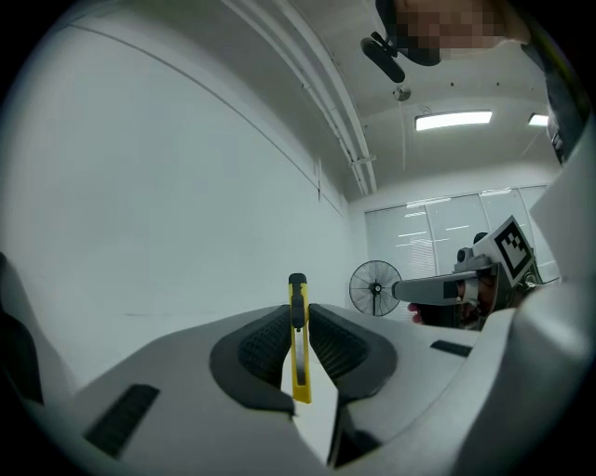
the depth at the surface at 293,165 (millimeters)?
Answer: I'd estimate 1113 millimeters.
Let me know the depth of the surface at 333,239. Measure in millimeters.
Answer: Estimated at 1644 millimeters.
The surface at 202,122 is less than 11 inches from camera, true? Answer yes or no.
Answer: No.
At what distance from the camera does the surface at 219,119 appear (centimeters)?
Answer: That's 54.9 centimeters.
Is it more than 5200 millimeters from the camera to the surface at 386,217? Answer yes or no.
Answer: No.
